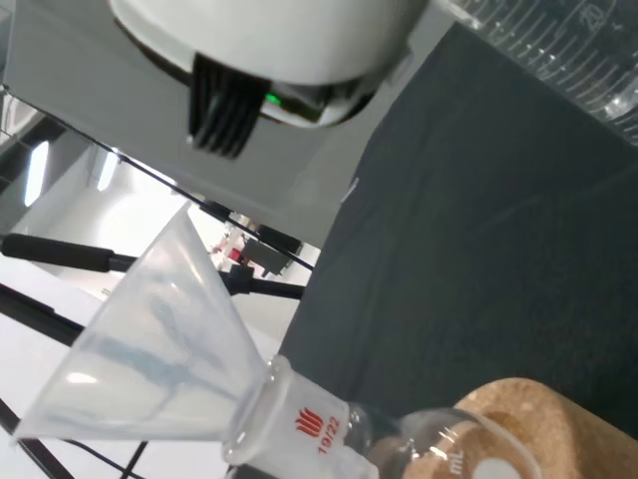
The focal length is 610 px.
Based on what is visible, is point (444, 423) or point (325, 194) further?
point (325, 194)

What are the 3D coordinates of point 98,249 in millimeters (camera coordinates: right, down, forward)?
(-267, 11, 733)

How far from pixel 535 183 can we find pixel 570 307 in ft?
0.323

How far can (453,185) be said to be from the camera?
0.416 meters

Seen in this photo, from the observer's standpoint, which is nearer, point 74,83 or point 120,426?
point 120,426

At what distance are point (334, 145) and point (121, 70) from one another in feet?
2.258

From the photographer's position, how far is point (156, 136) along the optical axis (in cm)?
202.8

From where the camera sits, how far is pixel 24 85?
6.685 feet

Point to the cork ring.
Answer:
(542, 419)

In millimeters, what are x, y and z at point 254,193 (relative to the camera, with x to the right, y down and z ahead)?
(-231, -164, 2097)

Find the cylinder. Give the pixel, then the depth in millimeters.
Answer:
(572, 45), 134 millimeters

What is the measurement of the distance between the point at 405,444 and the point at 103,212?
5.887 meters

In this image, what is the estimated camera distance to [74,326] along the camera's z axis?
775 mm

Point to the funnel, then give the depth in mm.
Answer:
(151, 349), 122 mm

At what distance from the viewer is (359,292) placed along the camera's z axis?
48.5cm

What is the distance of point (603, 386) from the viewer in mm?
179

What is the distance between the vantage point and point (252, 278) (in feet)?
2.449

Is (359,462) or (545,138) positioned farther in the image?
(545,138)

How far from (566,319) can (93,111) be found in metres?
2.048

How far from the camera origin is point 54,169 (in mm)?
5723
